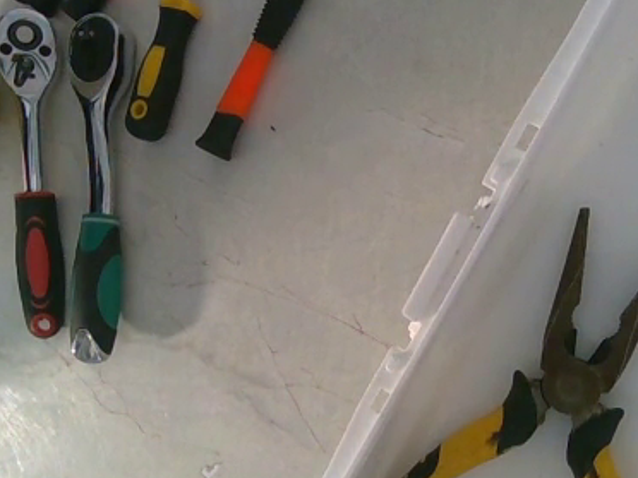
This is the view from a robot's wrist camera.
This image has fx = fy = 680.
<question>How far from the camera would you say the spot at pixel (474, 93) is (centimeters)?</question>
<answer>That's 24.9 cm.</answer>
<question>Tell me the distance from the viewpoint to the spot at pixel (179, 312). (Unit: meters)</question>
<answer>Roughly 0.294 m.</answer>
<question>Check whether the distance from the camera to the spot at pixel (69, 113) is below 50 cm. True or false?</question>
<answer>true</answer>
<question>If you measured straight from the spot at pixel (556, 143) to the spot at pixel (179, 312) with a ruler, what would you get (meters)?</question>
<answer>Roughly 0.169 m in a straight line.</answer>
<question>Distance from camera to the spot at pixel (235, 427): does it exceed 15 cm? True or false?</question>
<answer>true</answer>
